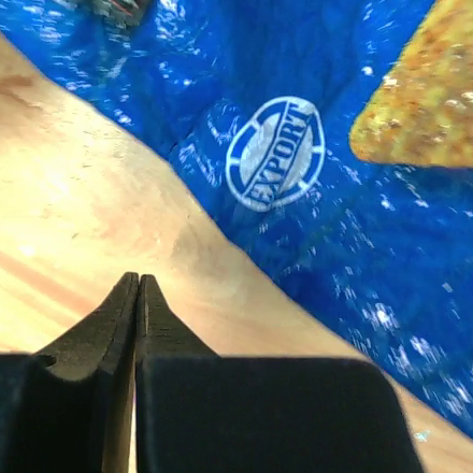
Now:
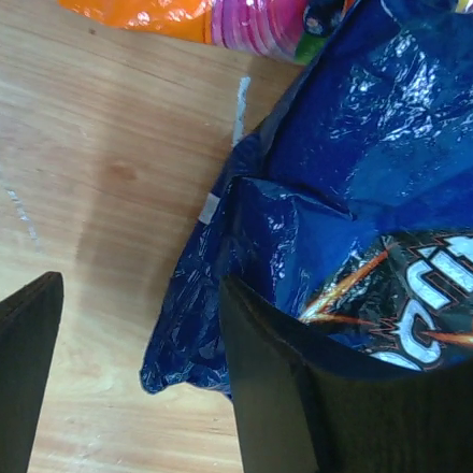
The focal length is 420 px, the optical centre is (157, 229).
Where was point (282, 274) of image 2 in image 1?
moved
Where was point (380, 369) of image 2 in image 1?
on the gripper
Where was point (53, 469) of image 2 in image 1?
hidden
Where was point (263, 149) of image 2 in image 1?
moved
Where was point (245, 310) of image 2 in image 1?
on the gripper
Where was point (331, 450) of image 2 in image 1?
on the gripper
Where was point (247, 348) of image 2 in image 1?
on the gripper
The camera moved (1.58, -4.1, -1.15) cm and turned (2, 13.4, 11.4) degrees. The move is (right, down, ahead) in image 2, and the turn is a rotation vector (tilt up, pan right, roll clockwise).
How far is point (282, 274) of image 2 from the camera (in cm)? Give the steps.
In image 1: it moved, so can't triangulate
Depth: about 13.1 cm
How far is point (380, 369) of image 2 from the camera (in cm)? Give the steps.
In image 1: it moves with the camera, so can't triangulate
Depth: about 6.8 cm
